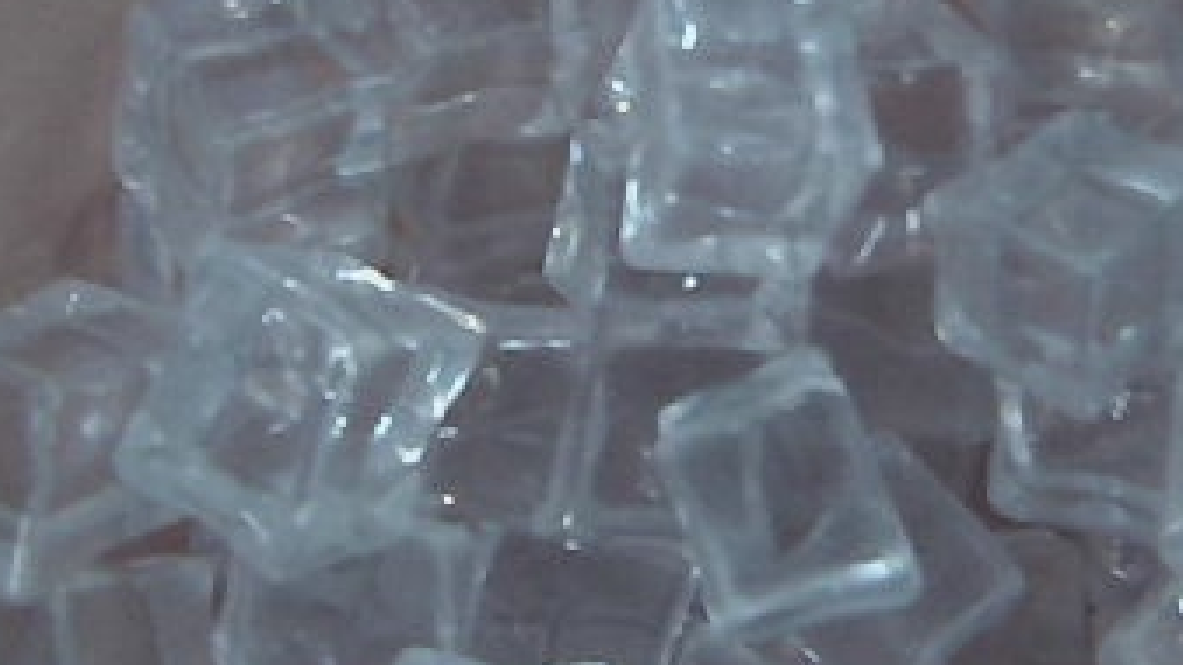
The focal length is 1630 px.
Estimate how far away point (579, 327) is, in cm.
16.7
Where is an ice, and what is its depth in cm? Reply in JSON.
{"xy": [15, 400], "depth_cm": 15.1}
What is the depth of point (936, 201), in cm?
16.5
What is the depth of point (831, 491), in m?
0.166
